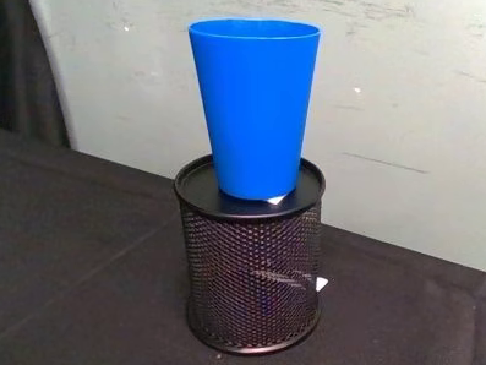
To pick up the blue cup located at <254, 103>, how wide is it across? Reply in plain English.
I'd say 0.051 meters.
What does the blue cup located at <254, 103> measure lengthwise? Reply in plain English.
Probably 0.096 meters.
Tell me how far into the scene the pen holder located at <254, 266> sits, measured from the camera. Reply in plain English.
Around 0.253 meters.
